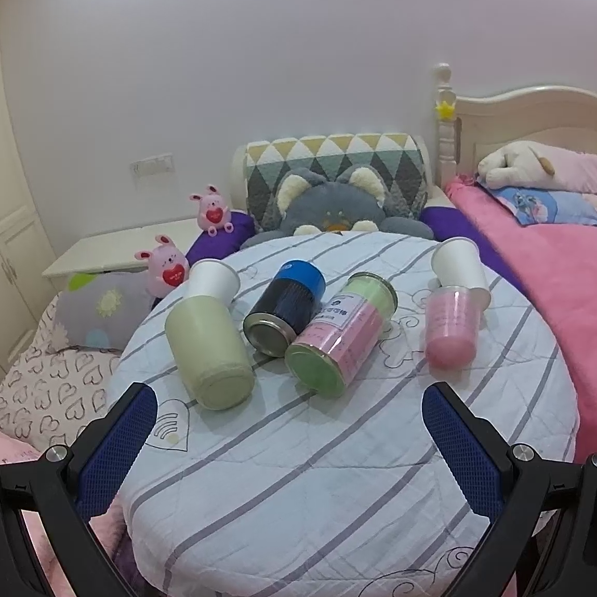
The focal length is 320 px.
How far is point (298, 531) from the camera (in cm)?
18.7
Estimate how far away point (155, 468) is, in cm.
23.8
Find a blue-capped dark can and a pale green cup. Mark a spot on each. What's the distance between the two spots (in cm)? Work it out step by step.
Blue-capped dark can: pixel (287, 305), depth ~ 32.8 cm
Pale green cup: pixel (206, 343), depth ~ 28.9 cm
Gap across the image ~ 8.3 cm
Depth gap = 32.8 - 28.9 = 3.9 cm
Distance = sqrt(gap across the image**2 + depth gap**2) = sqrt(8.3**2 + 3.9**2) = 9.2 cm
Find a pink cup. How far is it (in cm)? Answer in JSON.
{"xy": [451, 315], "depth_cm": 27.8}
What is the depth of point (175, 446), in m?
0.26
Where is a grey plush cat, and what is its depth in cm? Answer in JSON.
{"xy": [313, 204], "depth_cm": 97.5}
